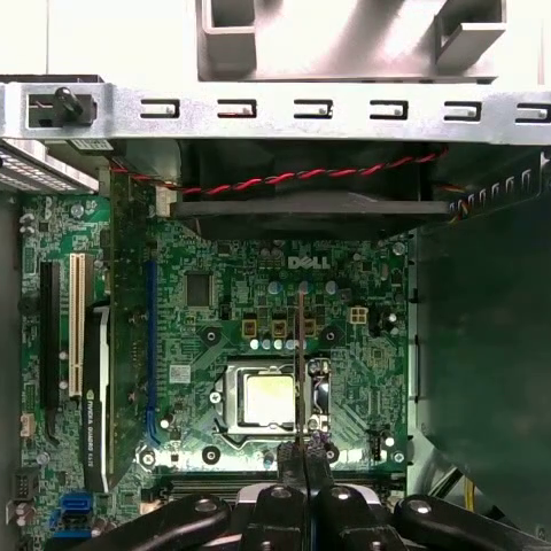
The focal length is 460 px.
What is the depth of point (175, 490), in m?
0.282
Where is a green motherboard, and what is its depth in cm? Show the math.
Pixel: (214, 321)
Opposite edges: (22, 361), (406, 361)
Size in pixels = 406 − 22 = 384 px
Physical size ≈ 24.3 cm
Depth = focal length × physical size / size in pixels = 460 × 24.3 / 384 = 29.1 cm
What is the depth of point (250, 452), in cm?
28.6
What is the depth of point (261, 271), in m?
0.288
